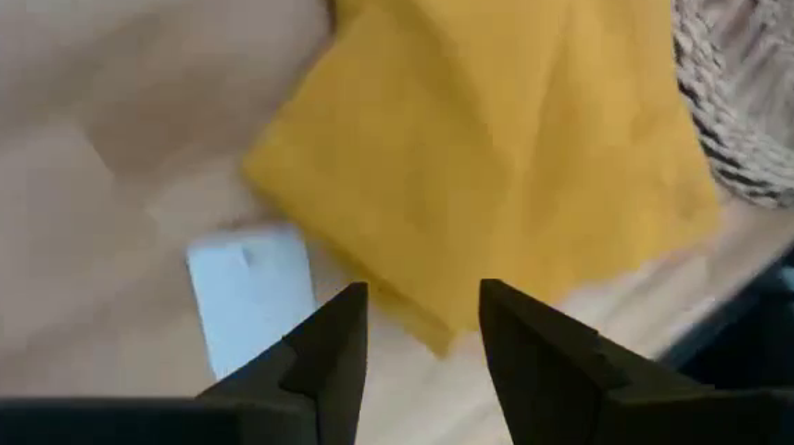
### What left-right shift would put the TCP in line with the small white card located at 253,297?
53 mm left

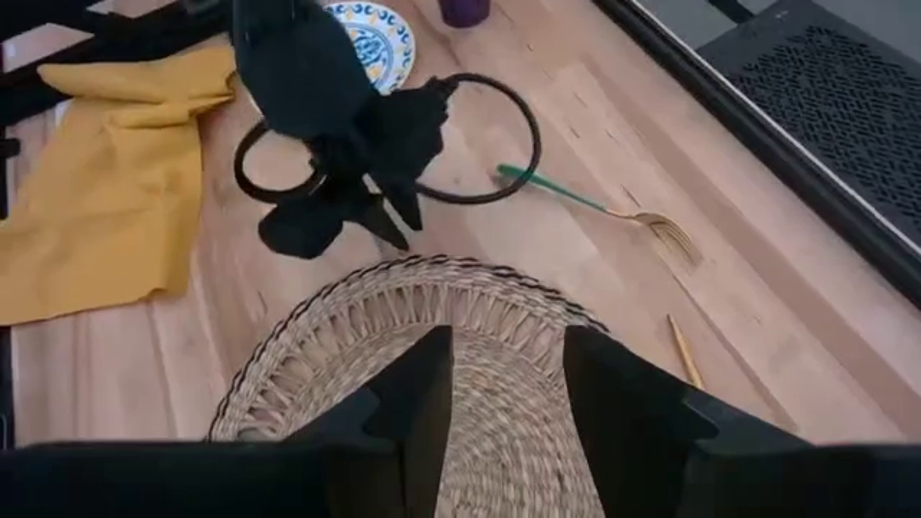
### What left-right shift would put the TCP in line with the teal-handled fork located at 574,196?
95 mm right

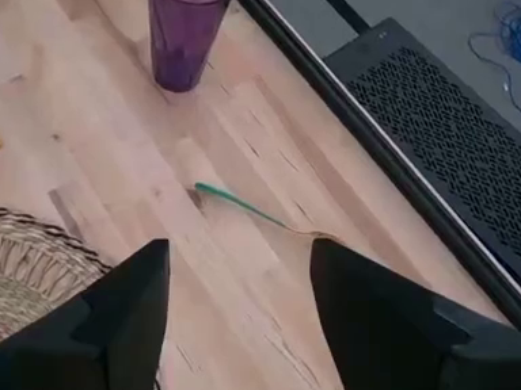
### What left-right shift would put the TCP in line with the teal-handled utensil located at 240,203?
37 mm right

